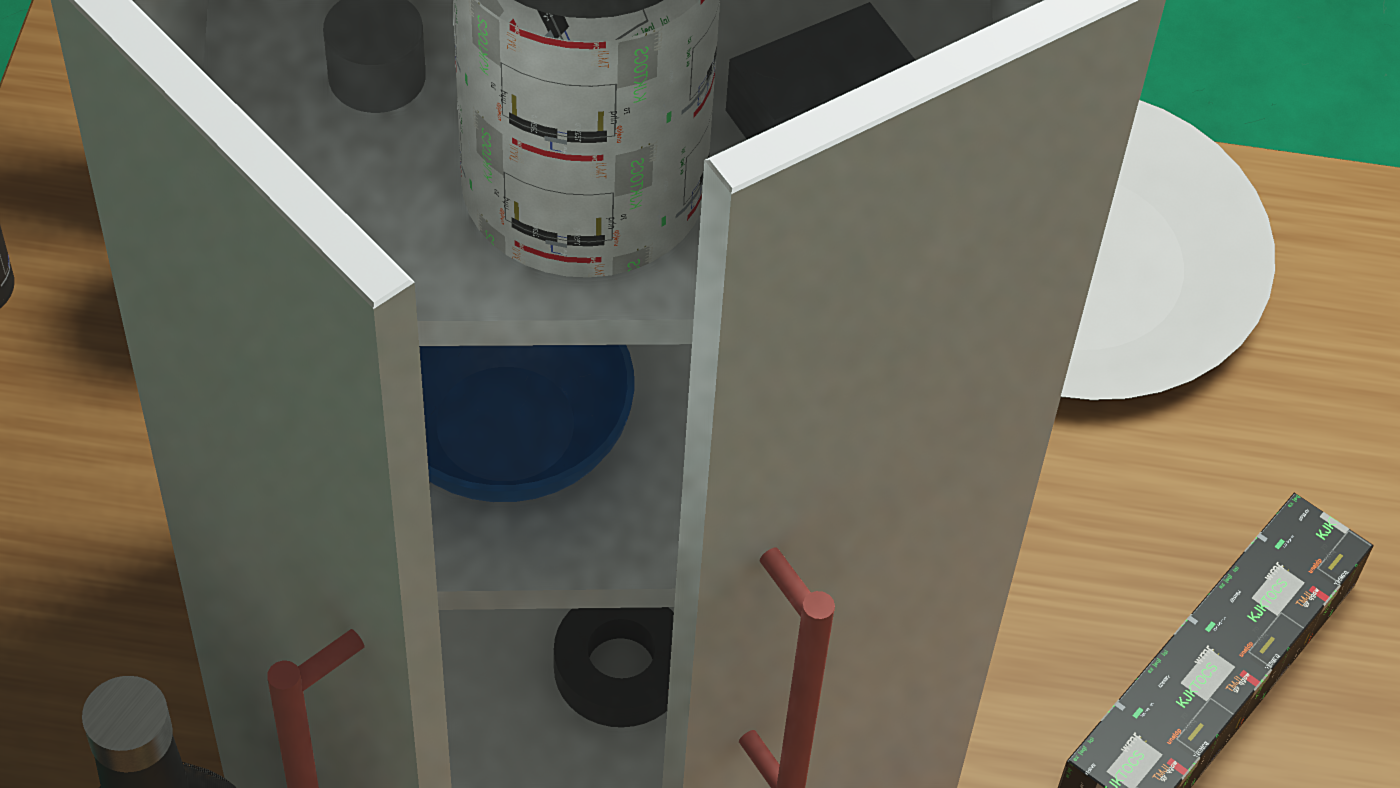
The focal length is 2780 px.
Which is at a greater distance from the camera, the surface at (1315, 475) or the cylinder @ (374, 53)?
surface at (1315, 475)

In this image, is the surface at (572, 733) over 70 cm away from the camera? Return a boolean.
true

What's the depth of the surface at (778, 432) in this frame, in centimeters? Digits only.
90.5

From the camera's viewpoint, is the surface at (1029, 779) closer in than the block @ (811, 68)? Return a boolean.
false

Of the two, the surface at (896, 619) and the surface at (607, 705), which one is farther back?
surface at (607, 705)

